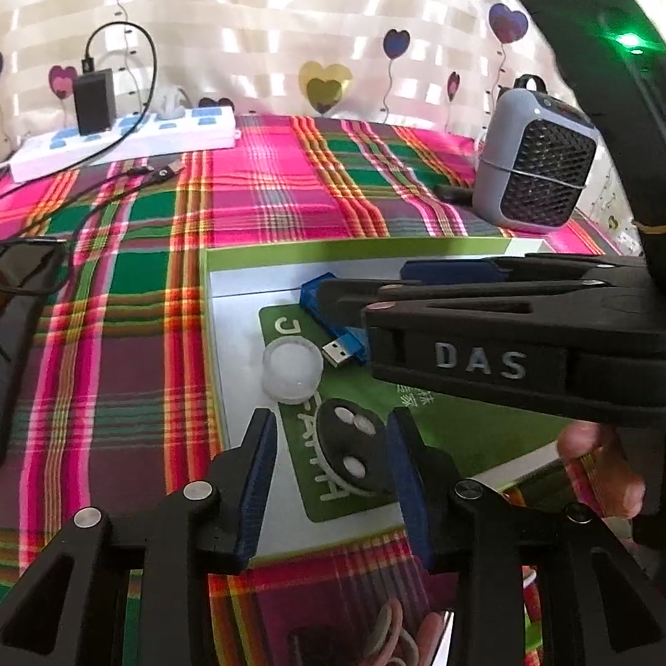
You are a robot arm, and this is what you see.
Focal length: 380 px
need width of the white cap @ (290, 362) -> 26 millimeters
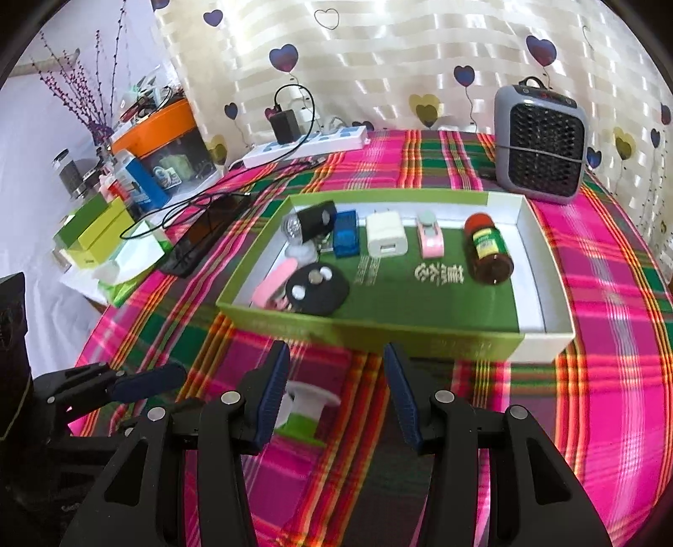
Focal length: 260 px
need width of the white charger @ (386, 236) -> 31 millimeters
